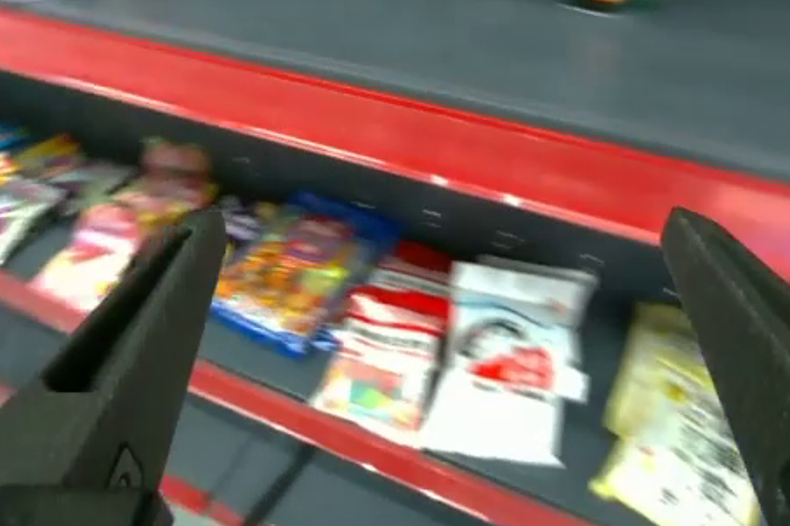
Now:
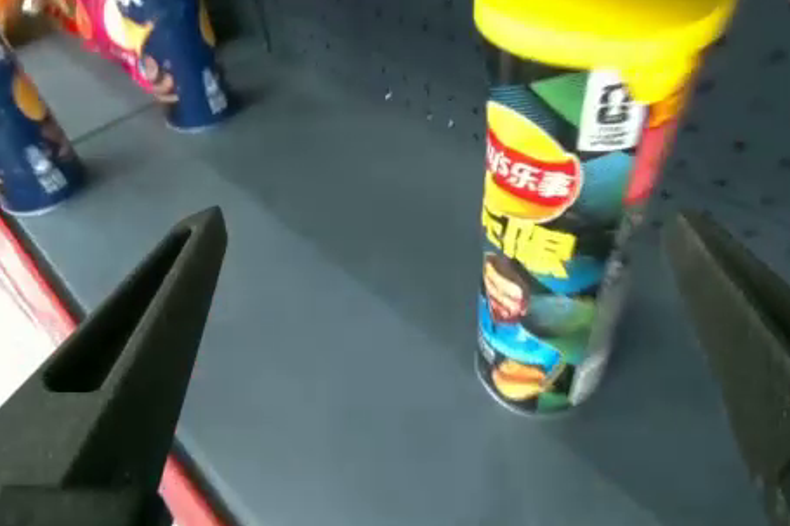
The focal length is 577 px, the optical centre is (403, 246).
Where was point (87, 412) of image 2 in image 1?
on the gripper
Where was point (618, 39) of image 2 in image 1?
out of view
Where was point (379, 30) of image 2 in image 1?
out of view
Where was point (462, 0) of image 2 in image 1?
out of view
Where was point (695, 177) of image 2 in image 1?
out of view
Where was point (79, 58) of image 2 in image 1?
out of view
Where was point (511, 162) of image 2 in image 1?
out of view
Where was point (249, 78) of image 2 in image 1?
out of view
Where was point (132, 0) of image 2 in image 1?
out of view
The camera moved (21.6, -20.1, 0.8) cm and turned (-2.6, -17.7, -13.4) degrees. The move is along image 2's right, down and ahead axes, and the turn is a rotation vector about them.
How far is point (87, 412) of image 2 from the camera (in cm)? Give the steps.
Same point in image 1: it moves with the camera, so can't triangulate
Depth: about 7.5 cm
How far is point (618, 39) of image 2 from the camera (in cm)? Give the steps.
Same point in image 1: out of view, so can't triangulate
Depth: about 14.1 cm
